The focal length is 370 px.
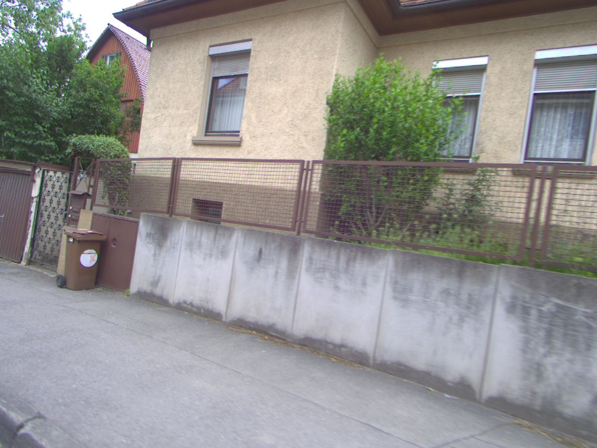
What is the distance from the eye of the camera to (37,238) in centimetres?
760

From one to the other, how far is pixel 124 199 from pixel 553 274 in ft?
22.6

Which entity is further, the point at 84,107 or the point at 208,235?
the point at 84,107

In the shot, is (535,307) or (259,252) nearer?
(535,307)

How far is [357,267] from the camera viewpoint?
3884 millimetres

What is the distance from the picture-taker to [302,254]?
427 centimetres

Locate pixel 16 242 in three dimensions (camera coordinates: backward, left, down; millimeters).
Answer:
(-7846, 6024, 372)

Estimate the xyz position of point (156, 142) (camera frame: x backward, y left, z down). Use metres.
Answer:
(-7.73, 2.97, -1.63)

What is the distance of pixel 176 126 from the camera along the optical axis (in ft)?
24.3

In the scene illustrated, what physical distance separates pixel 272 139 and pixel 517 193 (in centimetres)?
391

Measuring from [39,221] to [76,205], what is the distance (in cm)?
145

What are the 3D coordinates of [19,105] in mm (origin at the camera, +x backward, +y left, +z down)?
(-9428, 7090, -2898)

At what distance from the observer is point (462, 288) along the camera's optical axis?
11.1ft

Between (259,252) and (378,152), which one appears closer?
(259,252)

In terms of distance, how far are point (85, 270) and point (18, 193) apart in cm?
374

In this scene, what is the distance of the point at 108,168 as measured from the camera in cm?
694

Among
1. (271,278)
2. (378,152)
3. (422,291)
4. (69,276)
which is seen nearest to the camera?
(422,291)

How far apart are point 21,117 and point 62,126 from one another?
1362 mm

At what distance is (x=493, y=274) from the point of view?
3280mm

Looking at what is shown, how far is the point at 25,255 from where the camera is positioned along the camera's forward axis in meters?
7.64

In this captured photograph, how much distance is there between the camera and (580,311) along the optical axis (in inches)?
117

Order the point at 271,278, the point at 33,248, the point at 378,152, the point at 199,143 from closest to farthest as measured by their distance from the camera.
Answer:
the point at 271,278
the point at 378,152
the point at 199,143
the point at 33,248

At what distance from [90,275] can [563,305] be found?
247 inches
